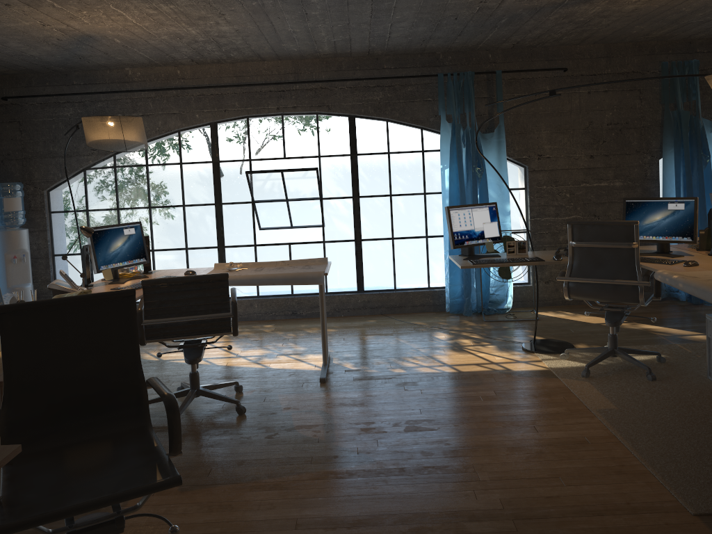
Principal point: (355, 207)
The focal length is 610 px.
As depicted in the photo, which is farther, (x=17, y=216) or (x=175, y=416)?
(x=17, y=216)

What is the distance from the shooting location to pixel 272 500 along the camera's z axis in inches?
104

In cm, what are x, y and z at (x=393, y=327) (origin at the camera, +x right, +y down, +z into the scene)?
(33, 108, 549)

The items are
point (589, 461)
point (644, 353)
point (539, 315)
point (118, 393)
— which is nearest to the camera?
point (118, 393)

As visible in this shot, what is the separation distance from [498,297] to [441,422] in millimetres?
2651

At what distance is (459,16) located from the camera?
14.9 ft

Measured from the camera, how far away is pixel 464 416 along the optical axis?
11.3 feet

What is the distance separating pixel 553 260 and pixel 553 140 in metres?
2.11

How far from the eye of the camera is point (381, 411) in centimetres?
358

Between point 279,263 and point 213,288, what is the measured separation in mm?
1040

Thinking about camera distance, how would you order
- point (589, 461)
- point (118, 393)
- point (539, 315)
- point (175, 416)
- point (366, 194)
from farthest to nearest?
point (366, 194)
point (539, 315)
point (589, 461)
point (118, 393)
point (175, 416)

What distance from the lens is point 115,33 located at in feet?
14.9

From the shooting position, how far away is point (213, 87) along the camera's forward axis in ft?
18.9

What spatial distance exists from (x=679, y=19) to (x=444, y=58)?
2.00 m

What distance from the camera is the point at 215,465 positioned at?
3006mm

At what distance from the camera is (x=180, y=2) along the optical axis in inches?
151

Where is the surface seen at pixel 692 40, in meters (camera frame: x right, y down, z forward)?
(3.22, -1.60, 5.87)

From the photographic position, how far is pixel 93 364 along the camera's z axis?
2184 millimetres

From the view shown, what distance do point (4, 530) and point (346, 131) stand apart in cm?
1848

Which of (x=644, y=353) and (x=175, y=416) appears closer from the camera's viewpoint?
(x=175, y=416)

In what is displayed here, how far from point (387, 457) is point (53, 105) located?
4.79 m

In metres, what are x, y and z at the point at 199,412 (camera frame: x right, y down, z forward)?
(-0.94, 1.24, 3.70)

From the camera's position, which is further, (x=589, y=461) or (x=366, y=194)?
(x=366, y=194)
